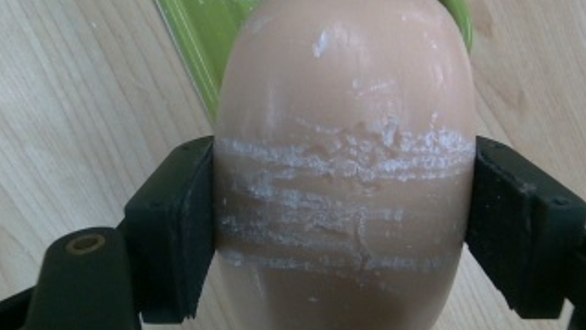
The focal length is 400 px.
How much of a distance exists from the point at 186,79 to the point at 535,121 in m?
0.15

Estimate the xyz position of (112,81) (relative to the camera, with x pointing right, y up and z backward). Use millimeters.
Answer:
(-73, 34, -165)

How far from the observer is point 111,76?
16.4 centimetres

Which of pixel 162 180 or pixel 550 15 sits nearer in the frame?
pixel 162 180

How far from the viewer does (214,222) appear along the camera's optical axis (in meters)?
0.08

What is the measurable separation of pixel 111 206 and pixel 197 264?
11.3 centimetres

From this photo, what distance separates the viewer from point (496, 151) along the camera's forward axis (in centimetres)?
8.4

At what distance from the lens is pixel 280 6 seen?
0.07 meters

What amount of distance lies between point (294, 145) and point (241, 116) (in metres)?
0.01

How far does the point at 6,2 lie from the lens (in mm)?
161

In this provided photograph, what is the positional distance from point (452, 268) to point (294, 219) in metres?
0.04

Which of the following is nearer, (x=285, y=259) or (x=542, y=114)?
(x=285, y=259)

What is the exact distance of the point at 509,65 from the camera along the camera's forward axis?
16.5 centimetres

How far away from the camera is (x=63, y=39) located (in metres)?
0.16

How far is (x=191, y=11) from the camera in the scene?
0.511ft

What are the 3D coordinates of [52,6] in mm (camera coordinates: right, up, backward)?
(-95, 63, -161)

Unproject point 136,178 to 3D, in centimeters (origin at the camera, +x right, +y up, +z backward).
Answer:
(-6.5, -0.6, -17.0)

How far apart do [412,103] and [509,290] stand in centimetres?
4.1

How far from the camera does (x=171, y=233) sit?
66 mm

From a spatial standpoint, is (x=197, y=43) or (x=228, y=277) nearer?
(x=228, y=277)
